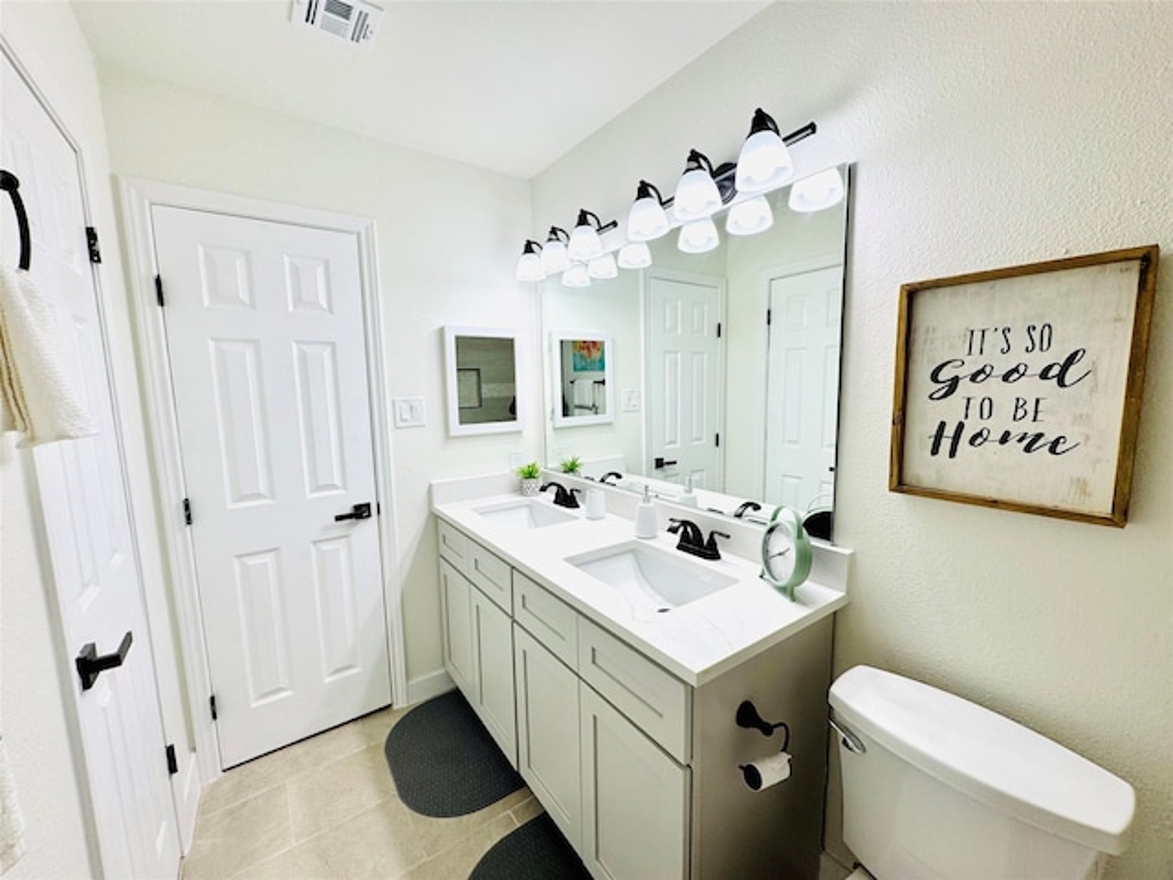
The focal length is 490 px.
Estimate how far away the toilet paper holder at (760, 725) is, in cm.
109.1
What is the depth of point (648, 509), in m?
1.708
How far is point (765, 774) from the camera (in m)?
1.032
